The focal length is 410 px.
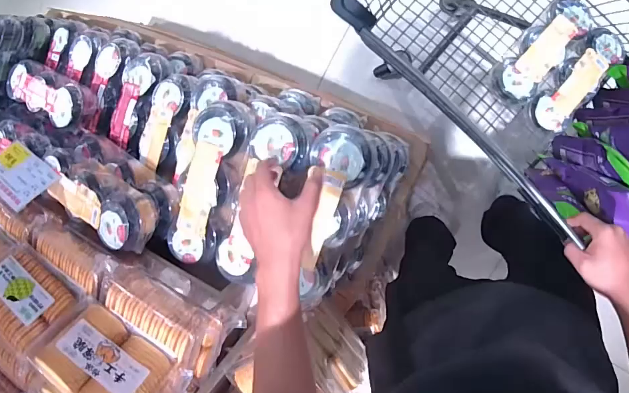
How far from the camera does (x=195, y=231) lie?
2.078 ft

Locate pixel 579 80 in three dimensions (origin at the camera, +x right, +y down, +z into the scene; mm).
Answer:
(470, -243, 626)

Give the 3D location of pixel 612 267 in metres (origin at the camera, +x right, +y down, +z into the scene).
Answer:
(0.340, 0.067, 0.374)

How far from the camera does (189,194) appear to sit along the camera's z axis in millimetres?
627

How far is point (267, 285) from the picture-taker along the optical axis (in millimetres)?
441

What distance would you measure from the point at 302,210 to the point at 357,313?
1.646ft

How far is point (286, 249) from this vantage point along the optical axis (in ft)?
1.475

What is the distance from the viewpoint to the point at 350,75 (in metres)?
1.270

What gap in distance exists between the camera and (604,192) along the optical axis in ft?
1.626

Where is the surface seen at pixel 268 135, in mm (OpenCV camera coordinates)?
(-66, -86, 574)

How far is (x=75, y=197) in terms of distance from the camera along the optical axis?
0.580 meters

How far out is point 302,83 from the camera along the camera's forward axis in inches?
50.11

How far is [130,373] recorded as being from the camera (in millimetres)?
441
